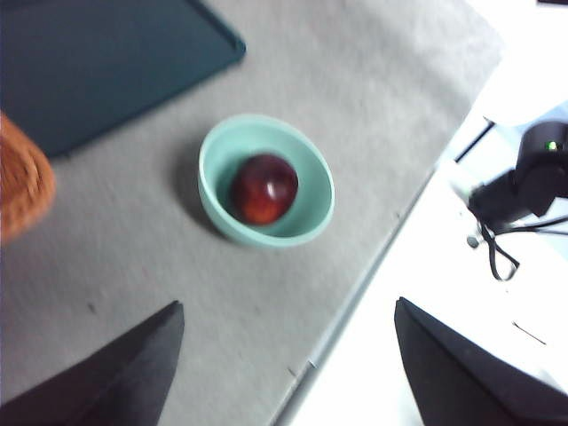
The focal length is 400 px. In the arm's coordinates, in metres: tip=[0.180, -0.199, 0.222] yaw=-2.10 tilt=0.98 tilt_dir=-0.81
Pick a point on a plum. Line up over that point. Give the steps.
Plum: pixel (264, 188)
Going straight down, the gripper lands at: (183, 402)
Error right in the picture ~ 0.036 m
Error up in the picture ~ 0.155 m
Picture right, in the arm's axes = (cos(yaw), sin(yaw)) = (cos(-2.10), sin(-2.10)) = (-0.505, -0.863)
Picture up, in the arm's axes = (-sin(yaw), cos(yaw)) = (0.863, -0.505)
Move = error right * picture right + error up * picture up = 0.036 * (-0.505, -0.863) + 0.155 * (0.863, -0.505) = (0.116, -0.109) m
Target = tip + move = (0.180, -0.199) + (0.116, -0.109) = (0.296, -0.308) m
Length of the move = sqrt(0.116**2 + (-0.109)**2) = 0.159 m
Lined up already (within 0.02 m)? 0.159 >= 0.02, so no
